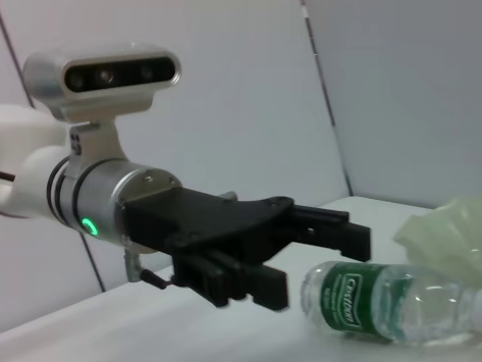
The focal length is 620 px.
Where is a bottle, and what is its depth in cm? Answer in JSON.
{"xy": [396, 303], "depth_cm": 46.4}
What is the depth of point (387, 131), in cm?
85.6
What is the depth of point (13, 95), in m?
0.775
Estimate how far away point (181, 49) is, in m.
0.852
